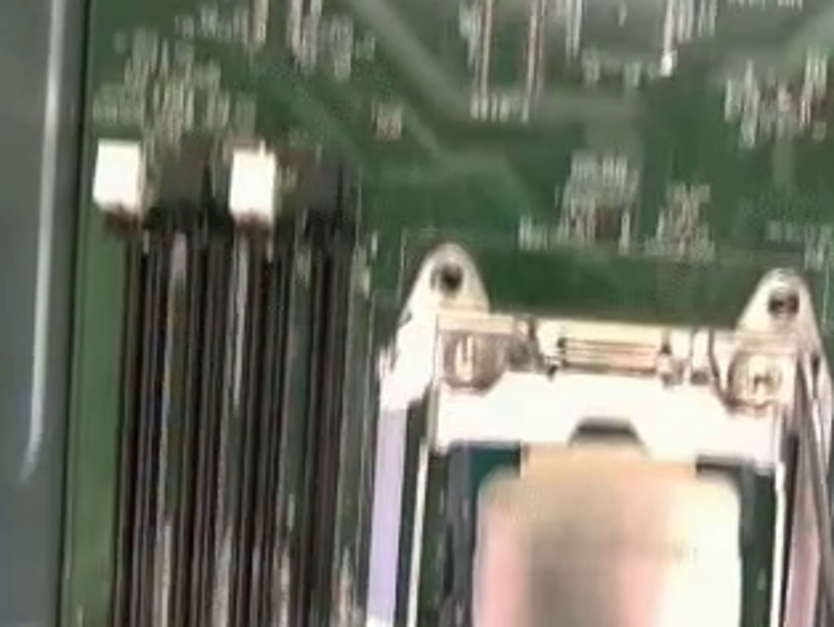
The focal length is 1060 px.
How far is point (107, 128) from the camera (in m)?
0.175
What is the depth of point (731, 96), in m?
0.175
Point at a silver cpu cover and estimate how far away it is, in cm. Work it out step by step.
Pixel: (590, 519)
Edges: (373, 530), (815, 559)
Span in the image = sqrt((815 - 373)^2 + (559 - 530)^2) = 443 px
Actual span: about 7.4 cm
Depth = focal length * actual span / span in the image = 1060 * 7.4 / 443 = 17.7 cm
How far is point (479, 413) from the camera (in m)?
0.171
